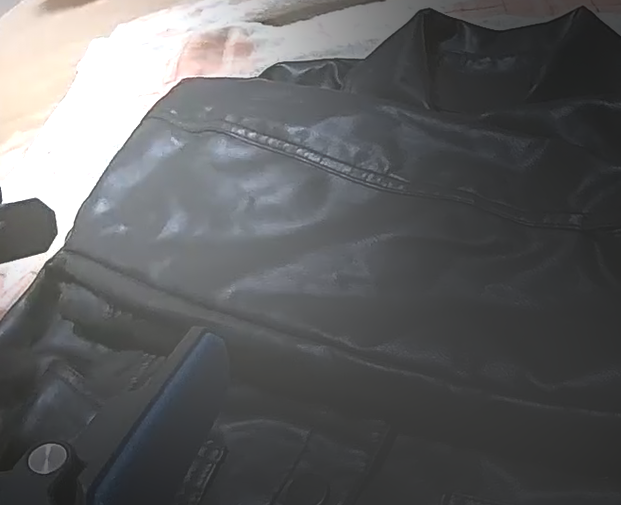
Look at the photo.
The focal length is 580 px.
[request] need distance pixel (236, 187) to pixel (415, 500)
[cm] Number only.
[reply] 18.1
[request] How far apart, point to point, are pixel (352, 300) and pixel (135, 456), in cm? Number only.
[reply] 15.5
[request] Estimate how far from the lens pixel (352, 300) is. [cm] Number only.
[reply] 23.2
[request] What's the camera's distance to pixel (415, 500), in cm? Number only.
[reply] 18.7
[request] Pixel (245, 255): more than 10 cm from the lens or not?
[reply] Yes
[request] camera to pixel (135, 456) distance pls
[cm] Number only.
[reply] 8.5
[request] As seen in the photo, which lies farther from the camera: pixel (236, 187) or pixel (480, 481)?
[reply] pixel (236, 187)
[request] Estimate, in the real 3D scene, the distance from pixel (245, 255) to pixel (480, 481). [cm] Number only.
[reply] 14.4
